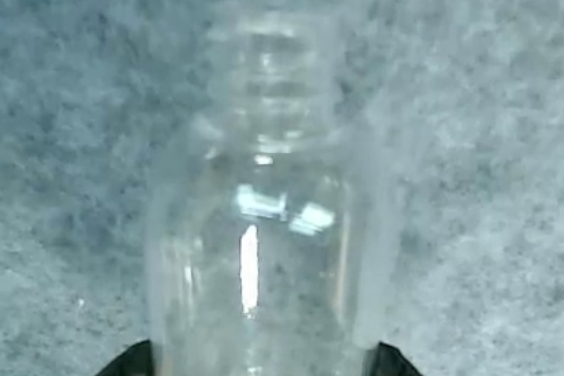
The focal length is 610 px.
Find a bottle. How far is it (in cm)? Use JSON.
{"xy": [258, 207], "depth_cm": 11.4}
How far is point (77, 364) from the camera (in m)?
0.146
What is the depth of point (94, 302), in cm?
13.7
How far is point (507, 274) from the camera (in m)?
0.125
